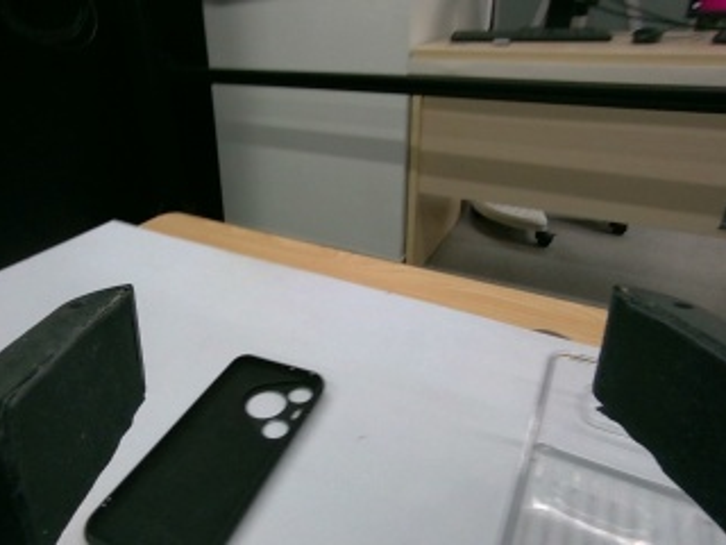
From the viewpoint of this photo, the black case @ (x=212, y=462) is 0.30 m away.
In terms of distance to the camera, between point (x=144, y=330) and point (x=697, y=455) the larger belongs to point (x=144, y=330).
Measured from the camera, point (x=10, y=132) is 1.21 m away.
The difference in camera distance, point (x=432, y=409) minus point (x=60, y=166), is -0.99 m.
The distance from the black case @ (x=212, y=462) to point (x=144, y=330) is 0.18 m.
